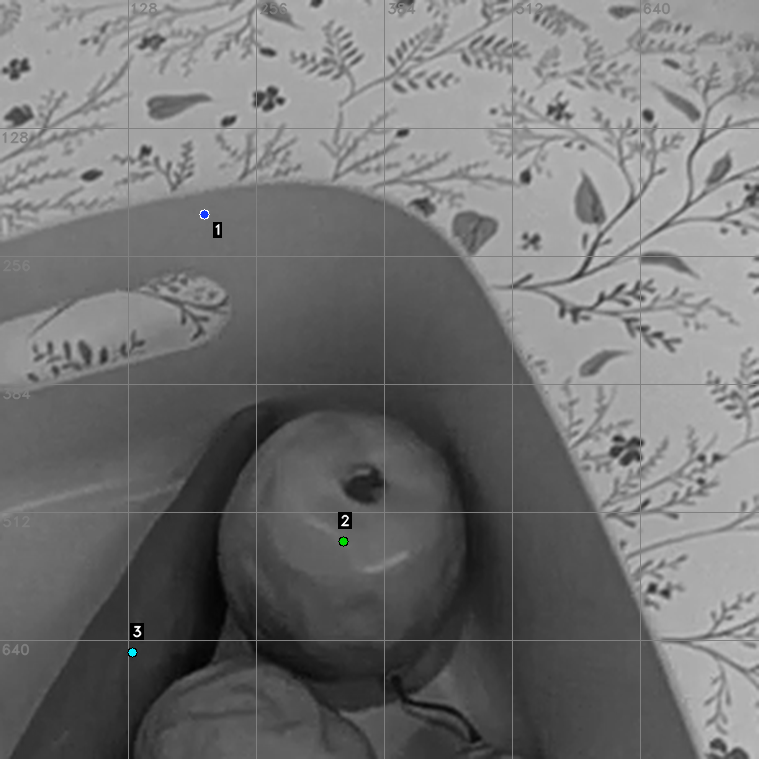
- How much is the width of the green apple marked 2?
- Around 2.7 in.
